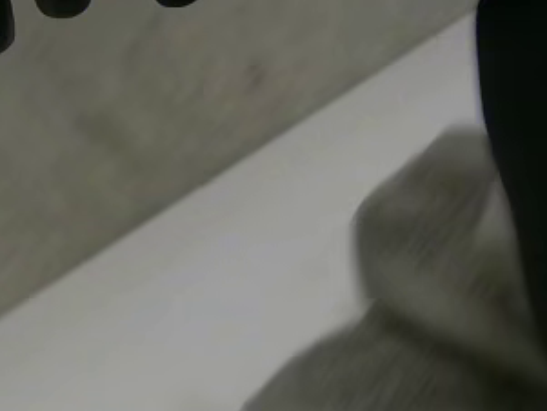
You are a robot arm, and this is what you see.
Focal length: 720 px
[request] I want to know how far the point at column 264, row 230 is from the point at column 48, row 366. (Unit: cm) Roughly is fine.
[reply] Roughly 20 cm in a straight line.
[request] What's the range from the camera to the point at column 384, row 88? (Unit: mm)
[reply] 799 mm, roughly.
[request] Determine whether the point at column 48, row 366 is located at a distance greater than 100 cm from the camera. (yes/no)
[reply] no
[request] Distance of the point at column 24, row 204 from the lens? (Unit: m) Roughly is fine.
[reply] The depth is 0.66 m.
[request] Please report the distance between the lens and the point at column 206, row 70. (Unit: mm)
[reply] 751 mm from the camera.
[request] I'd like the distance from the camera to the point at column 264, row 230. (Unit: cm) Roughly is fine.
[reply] Estimated at 59 cm.
